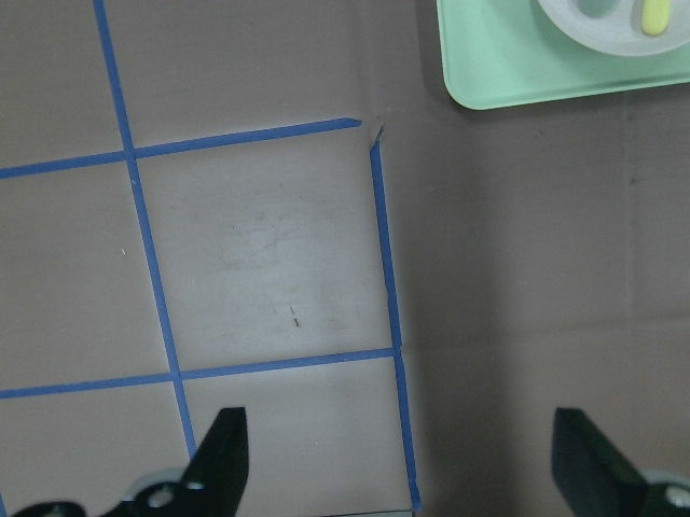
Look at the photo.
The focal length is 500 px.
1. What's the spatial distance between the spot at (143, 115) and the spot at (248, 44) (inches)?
about 4.8 inches
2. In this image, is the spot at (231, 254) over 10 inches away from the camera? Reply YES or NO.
YES
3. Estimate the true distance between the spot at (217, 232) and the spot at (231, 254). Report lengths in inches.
about 1.0 inches
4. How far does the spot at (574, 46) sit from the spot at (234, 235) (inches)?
about 14.5 inches
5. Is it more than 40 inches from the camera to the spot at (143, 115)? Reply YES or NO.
NO
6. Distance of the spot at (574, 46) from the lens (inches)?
about 18.1 inches
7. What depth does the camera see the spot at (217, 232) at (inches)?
about 19.9 inches
